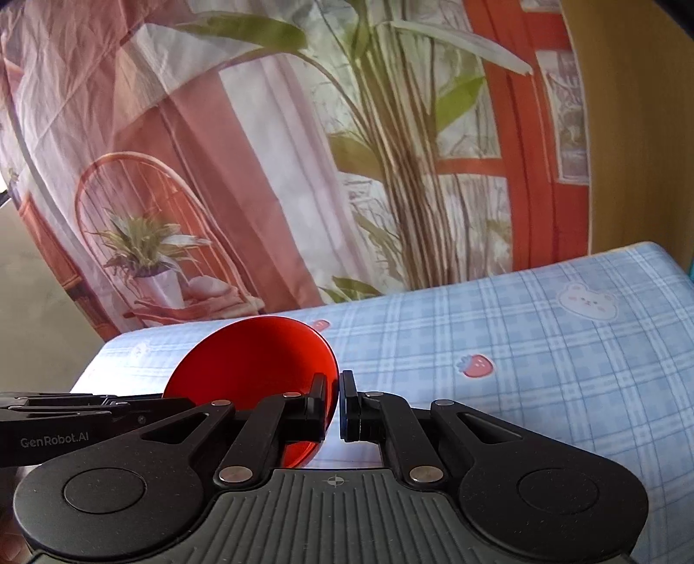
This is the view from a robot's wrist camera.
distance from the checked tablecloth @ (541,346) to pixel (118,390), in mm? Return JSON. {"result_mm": 555}
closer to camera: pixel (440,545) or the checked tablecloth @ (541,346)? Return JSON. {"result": "pixel (440,545)"}
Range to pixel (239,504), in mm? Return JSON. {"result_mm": 47}
